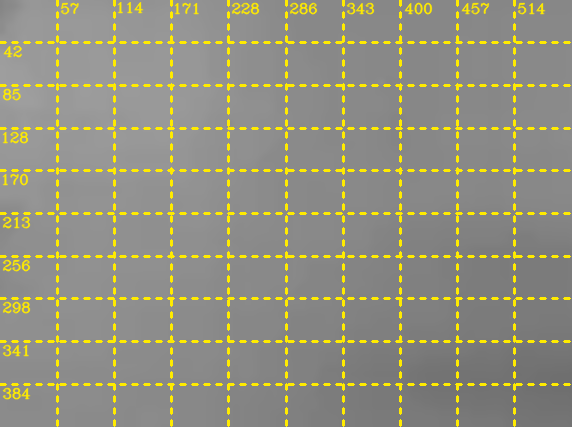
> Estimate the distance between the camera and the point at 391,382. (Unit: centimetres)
61.8
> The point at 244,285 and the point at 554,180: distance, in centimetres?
24.5
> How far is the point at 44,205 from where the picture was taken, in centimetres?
61.1
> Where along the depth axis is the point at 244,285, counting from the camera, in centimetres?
61.4
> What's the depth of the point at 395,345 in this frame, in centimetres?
61.6
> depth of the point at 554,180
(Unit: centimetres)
60.6
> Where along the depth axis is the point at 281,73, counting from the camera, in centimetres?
60.2
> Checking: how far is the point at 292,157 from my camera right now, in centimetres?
60.6
